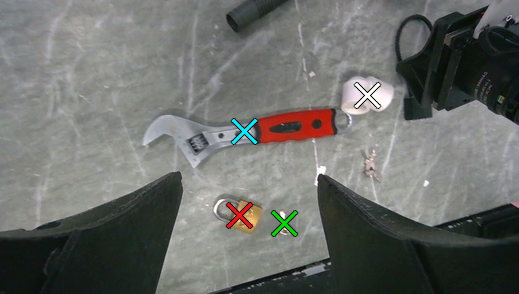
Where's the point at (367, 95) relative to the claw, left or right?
right
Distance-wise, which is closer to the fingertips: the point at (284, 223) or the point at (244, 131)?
the point at (244, 131)
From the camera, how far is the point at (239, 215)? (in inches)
about 12.8 in
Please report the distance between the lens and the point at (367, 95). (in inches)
about 12.2 in
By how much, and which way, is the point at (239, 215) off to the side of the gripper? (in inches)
0.7 in to the left
